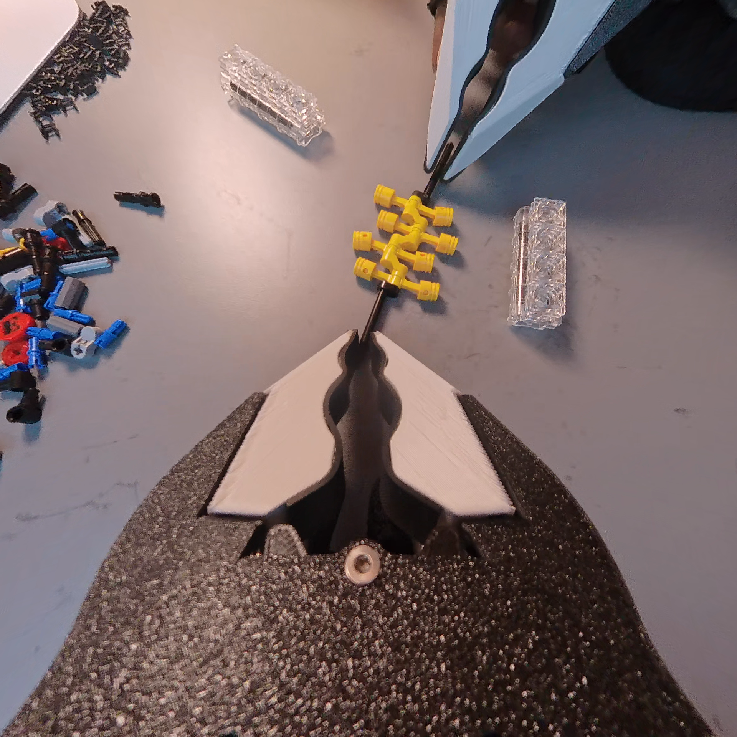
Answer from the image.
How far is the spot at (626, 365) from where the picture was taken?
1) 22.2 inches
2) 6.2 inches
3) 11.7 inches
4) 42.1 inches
2
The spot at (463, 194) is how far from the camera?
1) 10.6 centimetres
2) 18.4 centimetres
2
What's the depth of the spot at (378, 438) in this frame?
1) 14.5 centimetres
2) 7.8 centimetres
1
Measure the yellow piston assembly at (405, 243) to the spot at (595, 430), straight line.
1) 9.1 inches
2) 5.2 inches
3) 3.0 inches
2
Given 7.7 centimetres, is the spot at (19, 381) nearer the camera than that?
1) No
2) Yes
1
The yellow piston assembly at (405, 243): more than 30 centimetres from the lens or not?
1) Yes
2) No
2
